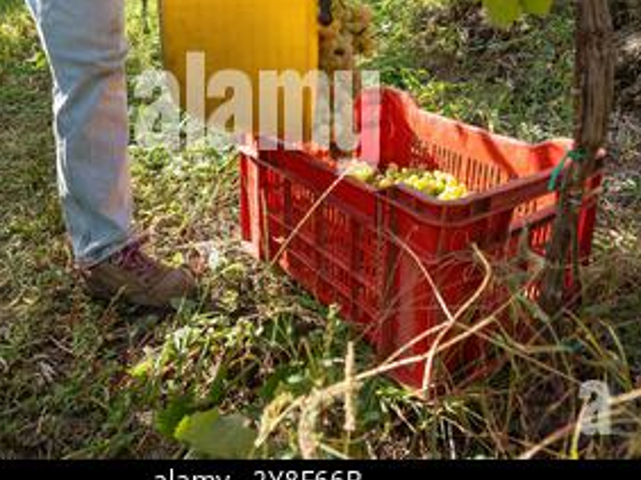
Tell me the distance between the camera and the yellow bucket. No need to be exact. 1.6 m
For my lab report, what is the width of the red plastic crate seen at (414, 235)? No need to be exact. 0.4 m
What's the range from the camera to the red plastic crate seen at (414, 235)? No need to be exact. 1.7 m
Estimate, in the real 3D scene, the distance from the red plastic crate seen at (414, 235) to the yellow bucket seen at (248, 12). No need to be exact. 0.4 m
